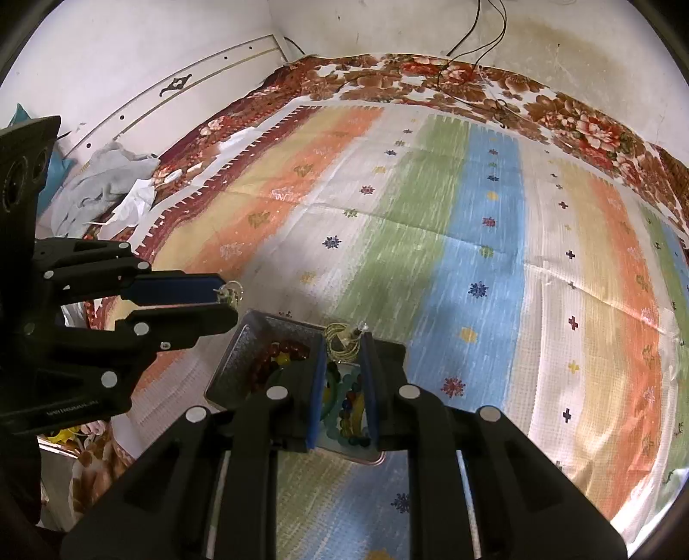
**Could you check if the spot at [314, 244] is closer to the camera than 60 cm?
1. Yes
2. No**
1.

